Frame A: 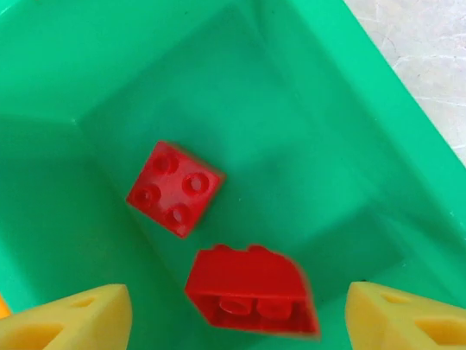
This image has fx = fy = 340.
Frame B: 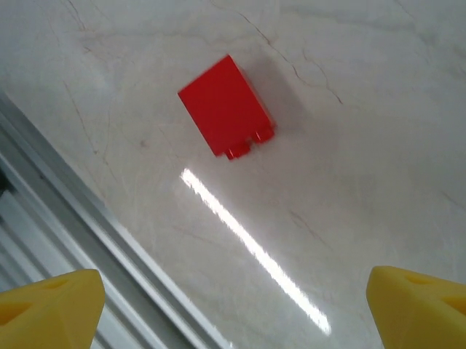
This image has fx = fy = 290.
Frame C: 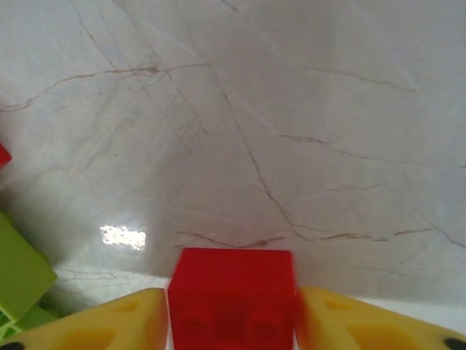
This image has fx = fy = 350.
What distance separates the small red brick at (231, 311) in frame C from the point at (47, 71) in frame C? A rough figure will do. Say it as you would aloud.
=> three inches
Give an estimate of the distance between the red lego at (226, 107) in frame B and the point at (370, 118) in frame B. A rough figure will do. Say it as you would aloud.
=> three inches
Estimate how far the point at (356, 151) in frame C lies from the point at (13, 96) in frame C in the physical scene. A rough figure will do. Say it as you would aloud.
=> four inches
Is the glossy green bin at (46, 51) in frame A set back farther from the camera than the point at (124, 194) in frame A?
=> no
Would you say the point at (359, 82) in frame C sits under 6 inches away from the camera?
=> yes
